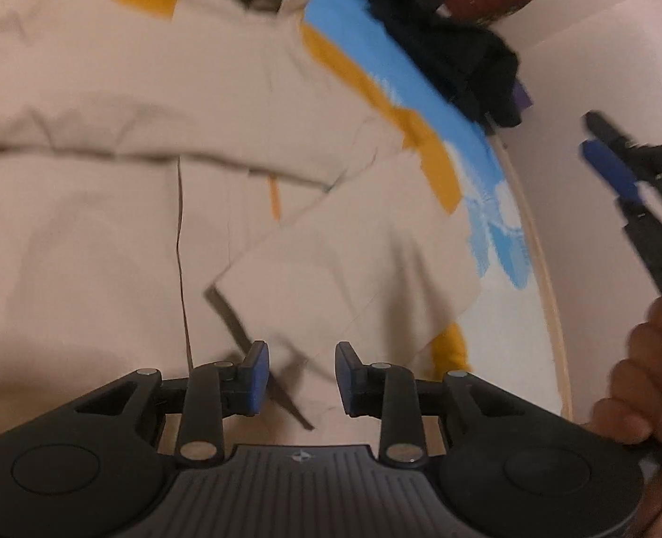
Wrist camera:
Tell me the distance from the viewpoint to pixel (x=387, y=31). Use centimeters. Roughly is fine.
The camera is 72 centimeters from pixel (x=387, y=31).

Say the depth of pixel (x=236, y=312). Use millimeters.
Its depth is about 199 millimeters.

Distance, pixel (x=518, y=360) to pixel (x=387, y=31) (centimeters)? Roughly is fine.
It's about 81 centimeters.

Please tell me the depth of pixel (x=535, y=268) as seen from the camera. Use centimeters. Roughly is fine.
Roughly 88 centimeters from the viewpoint.

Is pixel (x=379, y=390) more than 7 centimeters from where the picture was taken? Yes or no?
Yes

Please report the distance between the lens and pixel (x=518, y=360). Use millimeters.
586 millimeters.

